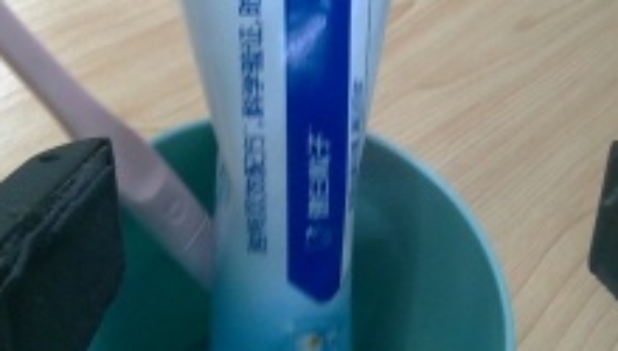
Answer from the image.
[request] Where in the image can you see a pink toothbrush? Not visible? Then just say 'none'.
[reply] 63,85
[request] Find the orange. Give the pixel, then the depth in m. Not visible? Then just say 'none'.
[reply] none
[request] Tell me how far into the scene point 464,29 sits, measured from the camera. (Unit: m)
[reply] 0.346 m.
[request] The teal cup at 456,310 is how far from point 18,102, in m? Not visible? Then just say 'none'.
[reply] 0.212 m.
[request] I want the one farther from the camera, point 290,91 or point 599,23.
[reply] Point 599,23.
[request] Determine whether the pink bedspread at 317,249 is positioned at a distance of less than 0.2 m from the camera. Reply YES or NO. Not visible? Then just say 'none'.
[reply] none
